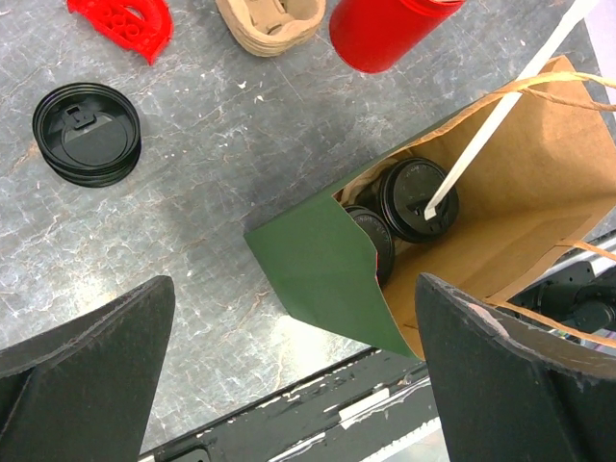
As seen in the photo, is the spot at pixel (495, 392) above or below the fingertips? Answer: below
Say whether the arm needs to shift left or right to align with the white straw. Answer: right
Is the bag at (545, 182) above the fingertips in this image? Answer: yes
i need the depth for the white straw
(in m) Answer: about 0.250 m
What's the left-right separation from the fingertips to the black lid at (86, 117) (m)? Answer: left: 0.201 m
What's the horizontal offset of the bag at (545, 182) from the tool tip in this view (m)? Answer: right: 0.209 m
